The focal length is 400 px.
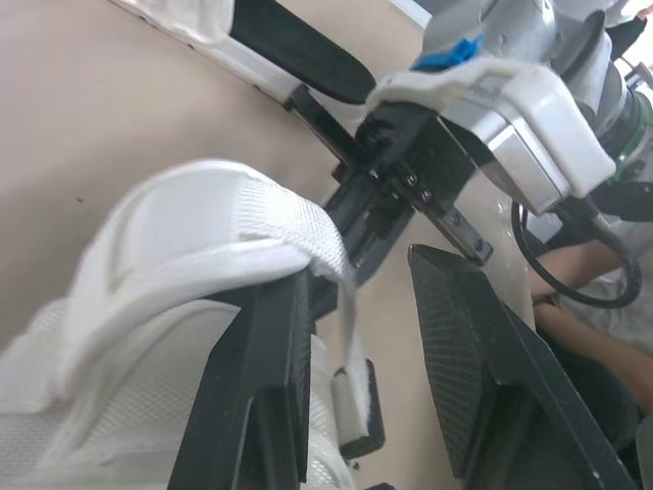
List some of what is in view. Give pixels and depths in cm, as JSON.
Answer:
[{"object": "white strap", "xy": [307, 230], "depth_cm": 8.4}]

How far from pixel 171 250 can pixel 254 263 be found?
0.050ft

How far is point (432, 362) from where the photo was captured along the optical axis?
0.289ft

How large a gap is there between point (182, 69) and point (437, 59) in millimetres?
180

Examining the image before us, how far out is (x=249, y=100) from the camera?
29.3 cm

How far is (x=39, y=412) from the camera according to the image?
0.291 feet

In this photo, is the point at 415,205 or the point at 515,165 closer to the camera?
the point at 515,165

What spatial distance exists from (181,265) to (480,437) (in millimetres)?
58

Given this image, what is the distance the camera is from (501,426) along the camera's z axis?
0.202 feet

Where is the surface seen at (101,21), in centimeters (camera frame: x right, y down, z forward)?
(-14.6, -14.2, 25.5)

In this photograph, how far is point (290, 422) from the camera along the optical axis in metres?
0.061

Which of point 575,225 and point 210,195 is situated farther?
point 575,225

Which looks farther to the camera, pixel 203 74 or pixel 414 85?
pixel 203 74

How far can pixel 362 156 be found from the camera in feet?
0.613

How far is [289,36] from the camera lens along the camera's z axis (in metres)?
0.297

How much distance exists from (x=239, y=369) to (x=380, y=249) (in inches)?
4.67

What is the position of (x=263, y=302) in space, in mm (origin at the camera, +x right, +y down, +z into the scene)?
(-11, 10, 71)

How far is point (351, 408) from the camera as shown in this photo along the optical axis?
4.70 inches
